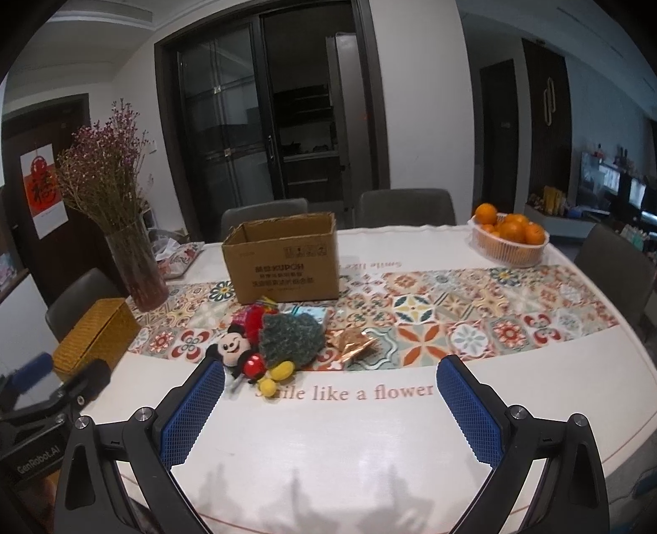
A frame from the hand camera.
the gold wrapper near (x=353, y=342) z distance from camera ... 15.6 inches.
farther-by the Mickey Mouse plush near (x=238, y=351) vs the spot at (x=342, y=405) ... 2.2 inches.
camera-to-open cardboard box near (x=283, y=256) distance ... 19.7 inches.
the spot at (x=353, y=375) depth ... 14.8 inches.
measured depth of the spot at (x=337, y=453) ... 10.4 inches.
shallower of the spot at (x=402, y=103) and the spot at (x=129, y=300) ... The spot at (x=129, y=300).
